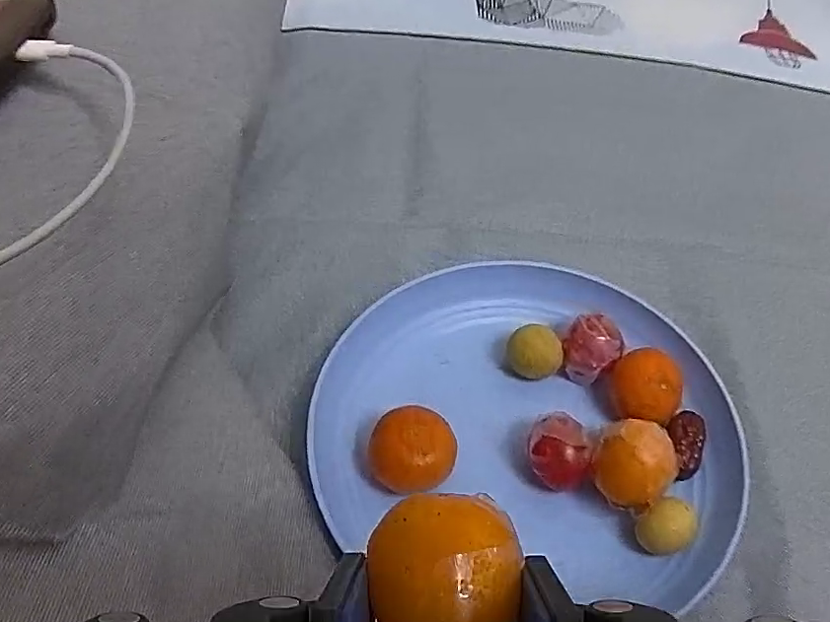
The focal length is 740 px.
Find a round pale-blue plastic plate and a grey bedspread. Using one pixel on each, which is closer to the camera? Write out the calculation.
Round pale-blue plastic plate: at (413, 348), depth ≈ 35.1 cm
Grey bedspread: at (817, 210), depth ≈ 45.4 cm
Comparison: 35.1 < 45.4
Closer to the camera: round pale-blue plastic plate
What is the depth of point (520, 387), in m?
0.351
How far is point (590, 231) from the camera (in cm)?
42.1
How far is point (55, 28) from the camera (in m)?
0.260
